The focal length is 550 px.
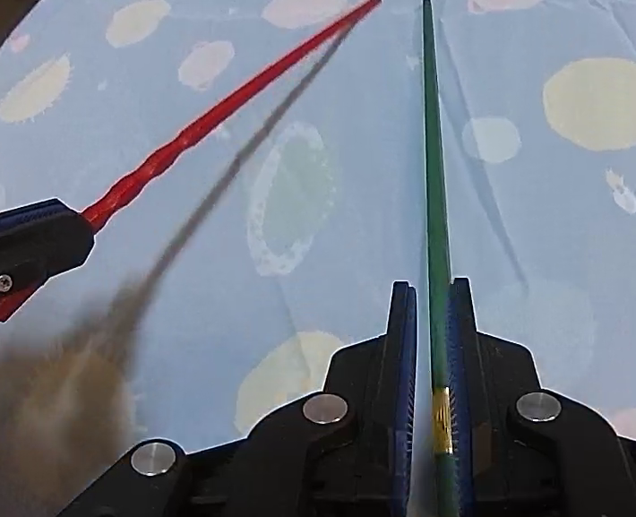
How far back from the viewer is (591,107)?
0.648ft

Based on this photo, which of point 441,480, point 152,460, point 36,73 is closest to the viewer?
point 152,460

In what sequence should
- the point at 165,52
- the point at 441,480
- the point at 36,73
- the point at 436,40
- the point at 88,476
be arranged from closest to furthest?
the point at 441,480, the point at 88,476, the point at 436,40, the point at 165,52, the point at 36,73

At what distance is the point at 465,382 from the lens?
90mm

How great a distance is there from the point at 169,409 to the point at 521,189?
14.7 cm

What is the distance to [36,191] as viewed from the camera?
0.269 metres

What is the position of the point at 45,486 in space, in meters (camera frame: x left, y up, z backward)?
(0.107, -0.089, -0.182)

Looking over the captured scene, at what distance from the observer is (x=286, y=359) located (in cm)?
18.3

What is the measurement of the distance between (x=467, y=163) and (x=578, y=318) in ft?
0.244

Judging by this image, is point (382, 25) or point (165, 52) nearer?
point (382, 25)

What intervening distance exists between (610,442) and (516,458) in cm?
1.4

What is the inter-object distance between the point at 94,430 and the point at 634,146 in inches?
9.02

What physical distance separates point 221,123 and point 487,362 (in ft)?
0.632

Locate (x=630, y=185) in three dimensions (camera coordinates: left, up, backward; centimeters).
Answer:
(-11.1, 2.4, -17.6)

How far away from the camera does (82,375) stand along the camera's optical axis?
0.663 feet

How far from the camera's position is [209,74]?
27.6cm

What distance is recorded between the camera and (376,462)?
77mm

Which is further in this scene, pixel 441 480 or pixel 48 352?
pixel 48 352

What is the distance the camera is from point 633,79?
19.8cm

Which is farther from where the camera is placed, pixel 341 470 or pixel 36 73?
pixel 36 73

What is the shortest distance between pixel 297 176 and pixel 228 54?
104 millimetres

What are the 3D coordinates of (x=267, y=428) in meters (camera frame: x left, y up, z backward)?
(0.008, -0.025, -0.081)

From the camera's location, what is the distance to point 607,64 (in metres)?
0.207
